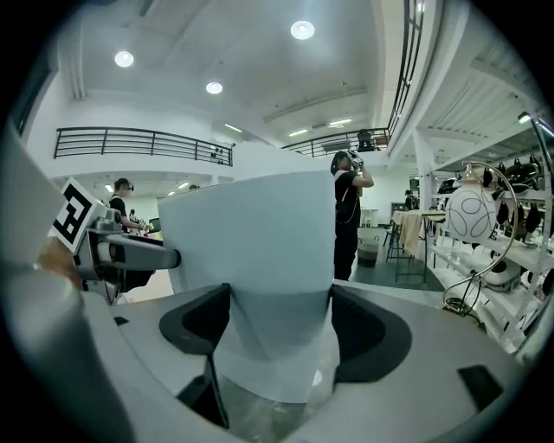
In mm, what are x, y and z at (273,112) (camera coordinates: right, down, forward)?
(-314, -5574, 5452)

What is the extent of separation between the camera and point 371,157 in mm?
3633

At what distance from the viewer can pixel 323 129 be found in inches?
255.20

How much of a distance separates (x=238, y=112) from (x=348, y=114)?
18.131ft

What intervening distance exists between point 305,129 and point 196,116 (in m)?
5.786

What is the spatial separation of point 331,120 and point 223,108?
5569 mm

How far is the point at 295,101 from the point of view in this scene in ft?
15.366

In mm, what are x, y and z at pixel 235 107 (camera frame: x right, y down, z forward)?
(-2060, -5265, 4633)

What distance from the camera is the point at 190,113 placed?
132.92 inches

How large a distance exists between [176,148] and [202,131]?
138.1 cm

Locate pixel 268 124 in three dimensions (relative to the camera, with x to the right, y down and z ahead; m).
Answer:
(-0.646, -5.607, 6.354)

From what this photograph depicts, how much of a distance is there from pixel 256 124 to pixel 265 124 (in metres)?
0.696

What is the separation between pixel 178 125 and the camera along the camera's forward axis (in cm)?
314.1

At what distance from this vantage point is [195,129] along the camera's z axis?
368.9 centimetres

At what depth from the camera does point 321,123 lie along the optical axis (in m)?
6.178

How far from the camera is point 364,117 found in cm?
505.9

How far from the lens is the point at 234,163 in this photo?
485.1cm
